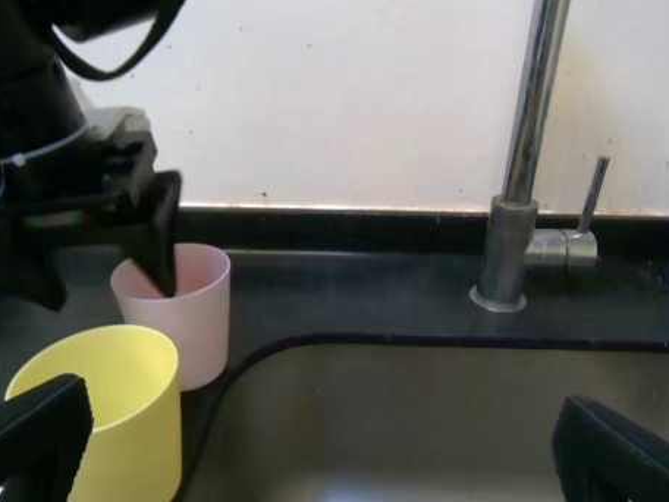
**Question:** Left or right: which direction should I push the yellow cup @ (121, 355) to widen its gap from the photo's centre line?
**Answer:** left

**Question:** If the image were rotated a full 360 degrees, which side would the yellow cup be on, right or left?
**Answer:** left

